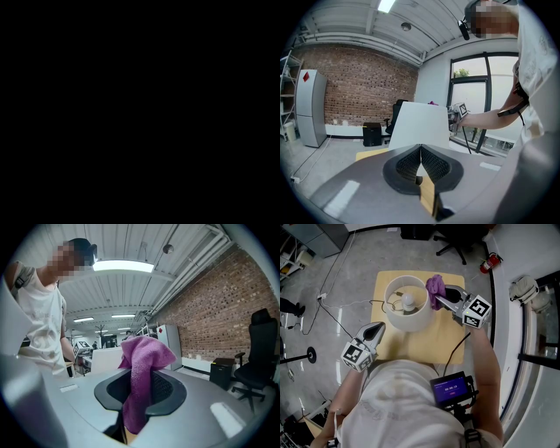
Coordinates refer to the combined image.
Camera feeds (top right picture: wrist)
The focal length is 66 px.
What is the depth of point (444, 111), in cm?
19.1
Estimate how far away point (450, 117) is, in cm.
29.2
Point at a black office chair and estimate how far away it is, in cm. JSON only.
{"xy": [395, 116], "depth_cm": 164.7}
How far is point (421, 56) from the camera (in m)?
1.786
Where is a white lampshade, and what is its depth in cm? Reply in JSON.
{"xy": [420, 124], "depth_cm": 16.9}
